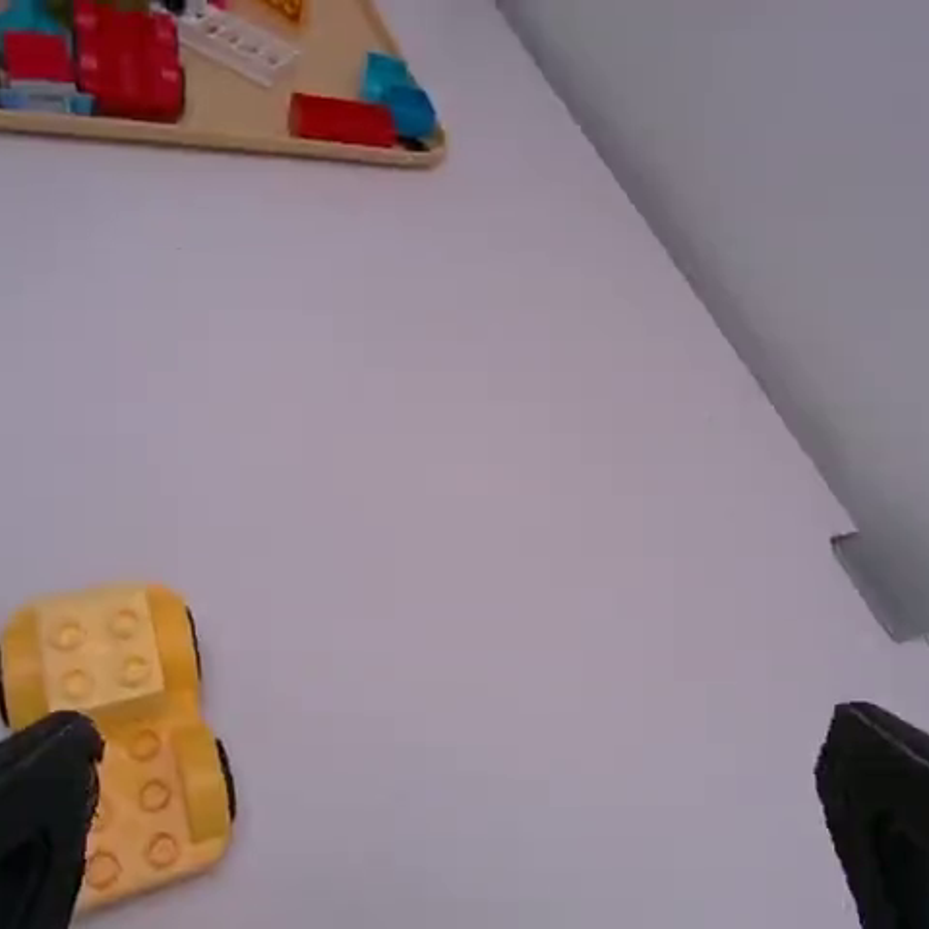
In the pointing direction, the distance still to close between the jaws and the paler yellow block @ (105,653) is 11.4 centimeters.
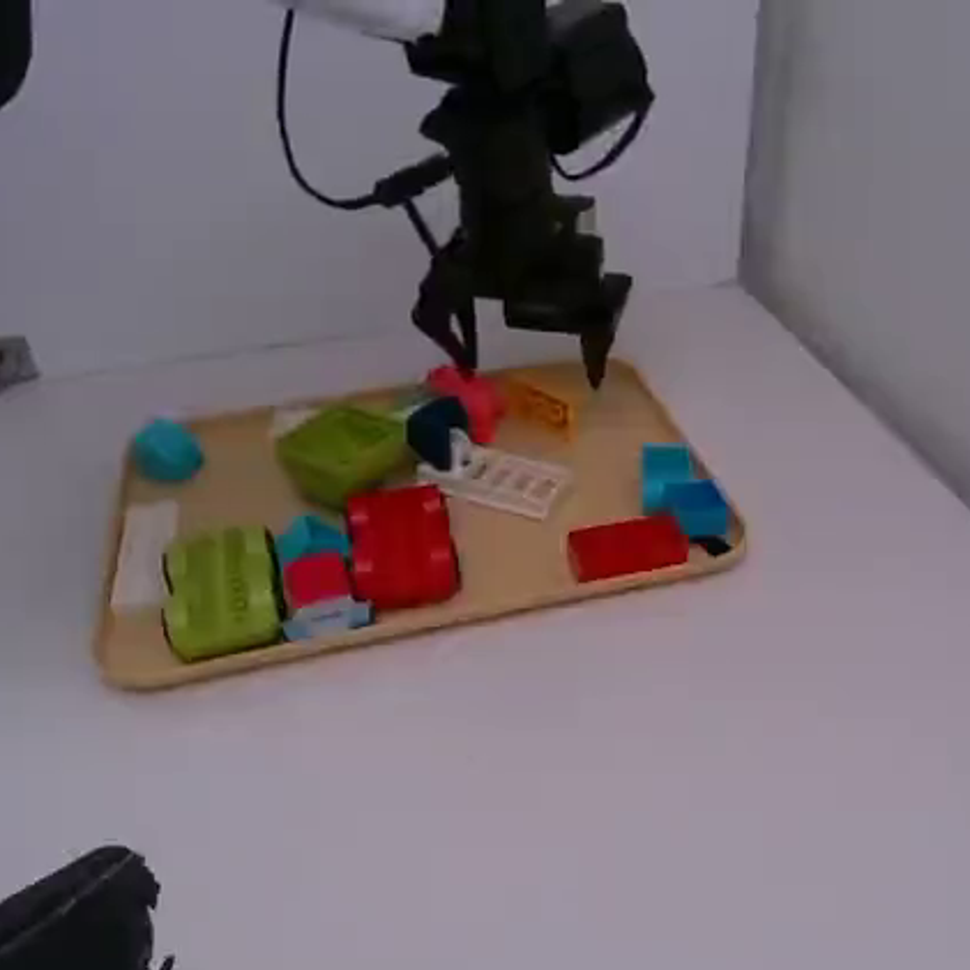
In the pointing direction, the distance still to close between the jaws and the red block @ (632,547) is 40.7 centimeters.
